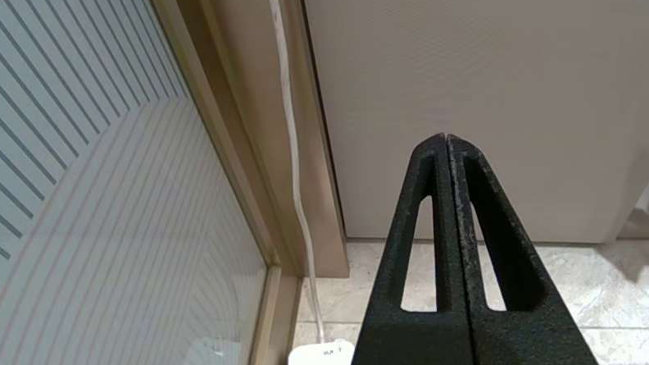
(1) camera to the spot at pixel (279, 93) distance pls
Round it.
Solution: Estimated at 52 cm.
(2) I'd like to know the distance between the spot at pixel (304, 184) and the spot at pixel (347, 290). Round it.
Solution: It's about 22 cm.
(3) I'd like the distance from the camera to the spot at pixel (347, 145). Round it.
Solution: The camera is 65 cm from the spot at pixel (347, 145).
(4) 70 cm: is the spot at pixel (102, 225) farther than that from the camera? Yes or no?
Solution: No
(5) From the camera's viewpoint, is the spot at pixel (152, 117) closer in than the spot at pixel (347, 290)? Yes or no?
Solution: Yes
(6) What's the distance from my viewpoint to the spot at pixel (304, 184)? Round it.
Solution: It's roughly 66 cm from the lens.
(7) camera to the spot at pixel (351, 323) distance pls
Round it.
Solution: The camera is 78 cm from the spot at pixel (351, 323).
